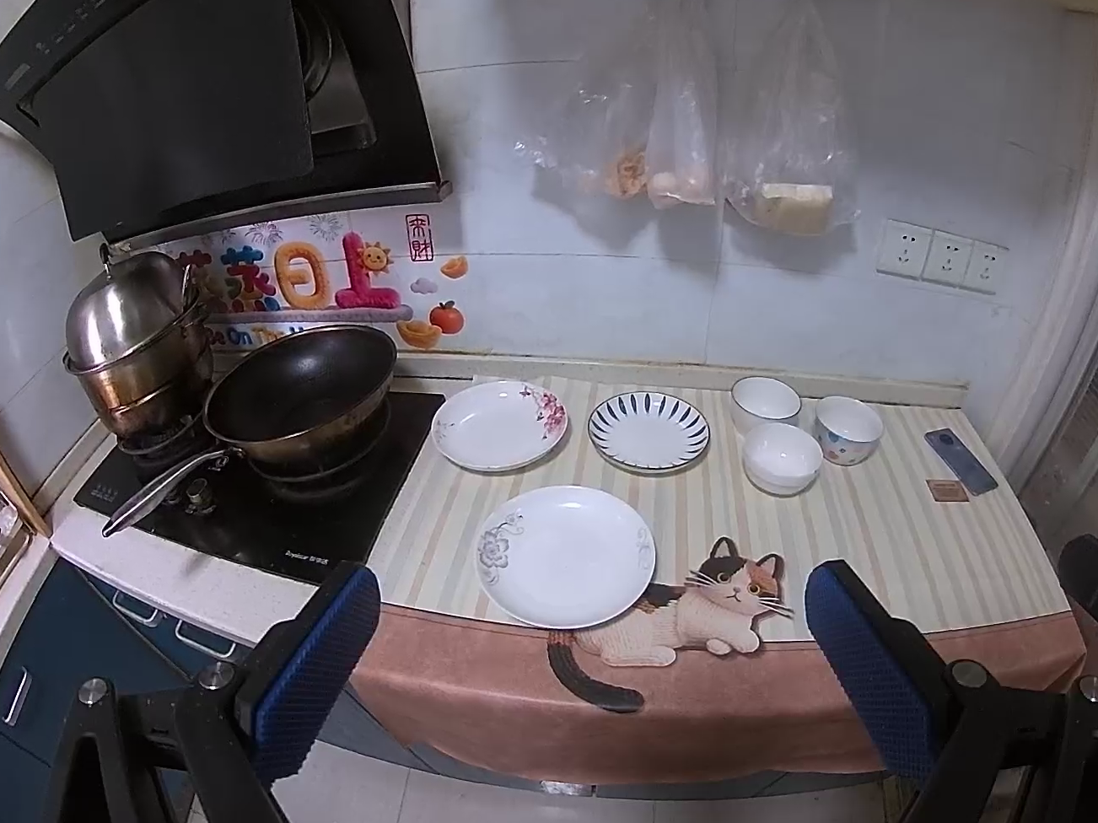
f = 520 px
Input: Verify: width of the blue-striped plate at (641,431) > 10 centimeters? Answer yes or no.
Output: yes
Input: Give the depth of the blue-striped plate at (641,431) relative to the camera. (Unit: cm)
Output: around 77 centimeters
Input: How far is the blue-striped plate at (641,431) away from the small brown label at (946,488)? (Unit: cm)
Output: around 50 centimeters
